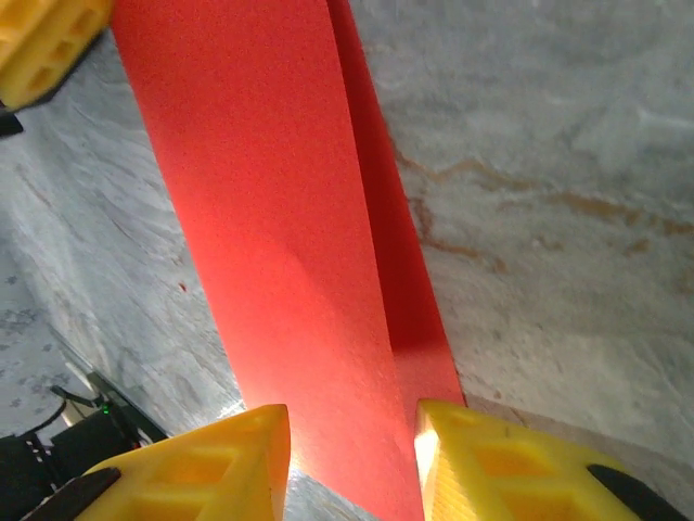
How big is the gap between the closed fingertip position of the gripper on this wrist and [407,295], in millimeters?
30

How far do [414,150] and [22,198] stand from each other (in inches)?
16.62

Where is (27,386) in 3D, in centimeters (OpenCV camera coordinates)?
(-48.6, 19.1, 63.5)

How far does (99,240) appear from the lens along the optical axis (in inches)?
10.06

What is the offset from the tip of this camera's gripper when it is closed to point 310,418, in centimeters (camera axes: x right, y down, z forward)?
(-1.5, 2.2, 6.0)

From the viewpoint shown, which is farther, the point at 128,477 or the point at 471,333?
the point at 471,333

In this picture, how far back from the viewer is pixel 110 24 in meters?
0.139

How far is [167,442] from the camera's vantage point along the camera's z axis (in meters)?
0.072

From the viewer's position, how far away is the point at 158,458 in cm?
6.7

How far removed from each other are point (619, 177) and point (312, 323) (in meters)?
0.088

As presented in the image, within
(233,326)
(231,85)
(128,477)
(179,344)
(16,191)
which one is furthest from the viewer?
(16,191)

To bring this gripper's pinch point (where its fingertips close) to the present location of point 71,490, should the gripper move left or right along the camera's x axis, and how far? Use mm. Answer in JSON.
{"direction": "left", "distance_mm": 39}

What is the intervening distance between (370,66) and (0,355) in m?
0.752

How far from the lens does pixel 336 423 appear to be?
14.1cm

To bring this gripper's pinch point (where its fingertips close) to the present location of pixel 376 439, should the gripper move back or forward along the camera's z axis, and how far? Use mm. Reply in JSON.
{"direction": "forward", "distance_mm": 34}

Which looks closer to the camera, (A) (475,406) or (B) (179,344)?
(A) (475,406)

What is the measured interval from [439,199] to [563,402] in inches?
1.79

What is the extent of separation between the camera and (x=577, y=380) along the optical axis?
0.076 m

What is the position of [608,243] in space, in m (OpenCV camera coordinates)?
(0.039, -0.003, 0.064)

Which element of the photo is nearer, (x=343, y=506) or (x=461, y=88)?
(x=461, y=88)

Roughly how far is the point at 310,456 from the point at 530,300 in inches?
4.88

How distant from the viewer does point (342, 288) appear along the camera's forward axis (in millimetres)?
110

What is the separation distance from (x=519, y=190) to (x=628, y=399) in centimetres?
4.0

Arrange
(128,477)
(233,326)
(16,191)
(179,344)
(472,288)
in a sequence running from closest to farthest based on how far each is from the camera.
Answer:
(128,477) → (472,288) → (233,326) → (179,344) → (16,191)

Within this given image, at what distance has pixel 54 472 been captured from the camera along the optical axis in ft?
1.235

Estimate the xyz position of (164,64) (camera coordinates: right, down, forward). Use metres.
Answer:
(-0.055, -0.059, 0.126)

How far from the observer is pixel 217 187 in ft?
0.438
